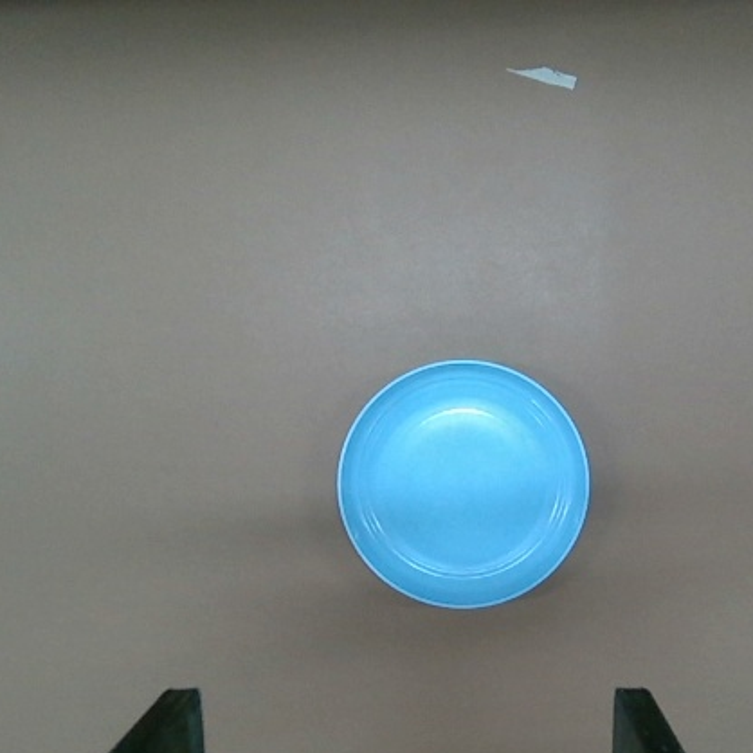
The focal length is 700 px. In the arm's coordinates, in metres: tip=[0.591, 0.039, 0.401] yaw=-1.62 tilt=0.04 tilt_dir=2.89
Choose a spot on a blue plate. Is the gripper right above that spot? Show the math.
Blue plate: at (462, 476)
Spot straight below the gripper: (445, 454)
Offset right in the picture ~ 0.013 m
Offset up in the picture ~ -0.018 m
Picture right, in the arm's axes = (cos(yaw), sin(yaw)) = (cos(-1.62), sin(-1.62)) = (-0.049, -0.999)
Picture up, in the arm's axes = (-sin(yaw), cos(yaw)) = (0.999, -0.049)
Move = offset right * picture right + offset up * picture up = 0.013 * (-0.049, -0.999) + (-0.018) * (0.999, -0.049) = (-0.019, -0.012) m
New position = tip + move = (0.591, 0.039) + (-0.019, -0.012) = (0.572, 0.027) m
Length of the move = sqrt((-0.019)**2 + (-0.012)**2) = 0.022 m
Lined up (within 0.02 m)? 0.022 >= 0.02, so no
